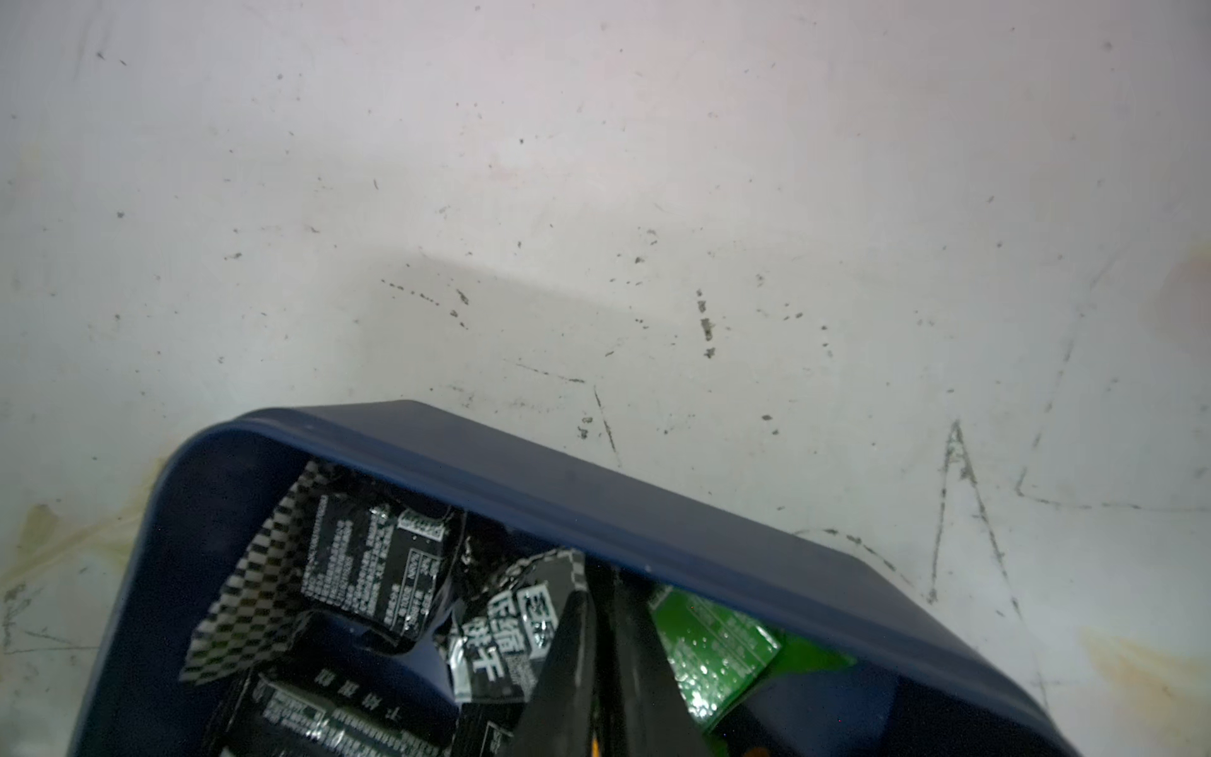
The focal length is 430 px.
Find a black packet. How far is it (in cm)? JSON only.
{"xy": [385, 534], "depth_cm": 12.1}
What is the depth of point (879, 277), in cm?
13.0
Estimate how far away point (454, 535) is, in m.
0.12
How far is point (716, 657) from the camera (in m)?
0.11
